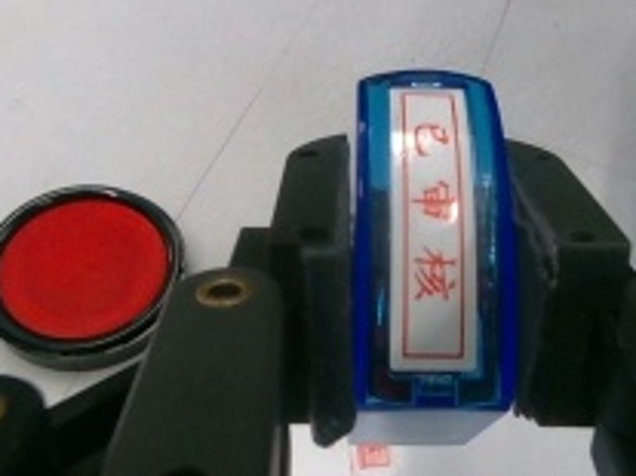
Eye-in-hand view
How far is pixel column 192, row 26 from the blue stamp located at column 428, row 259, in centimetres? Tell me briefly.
Estimated: 26.6cm.
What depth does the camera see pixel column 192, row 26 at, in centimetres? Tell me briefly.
Estimated at 32.8cm.
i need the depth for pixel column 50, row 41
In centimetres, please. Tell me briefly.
I'd estimate 31.4cm.
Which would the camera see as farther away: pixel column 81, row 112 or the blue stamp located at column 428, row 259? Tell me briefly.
Farther: pixel column 81, row 112
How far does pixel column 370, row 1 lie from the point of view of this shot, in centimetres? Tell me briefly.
Approximately 35.1cm.
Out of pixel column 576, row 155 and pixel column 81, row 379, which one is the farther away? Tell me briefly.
The farther one is pixel column 576, row 155.
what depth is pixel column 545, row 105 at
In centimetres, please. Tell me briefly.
About 31.9cm.
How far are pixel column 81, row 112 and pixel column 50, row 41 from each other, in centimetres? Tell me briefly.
Roughly 4.7cm in a straight line.
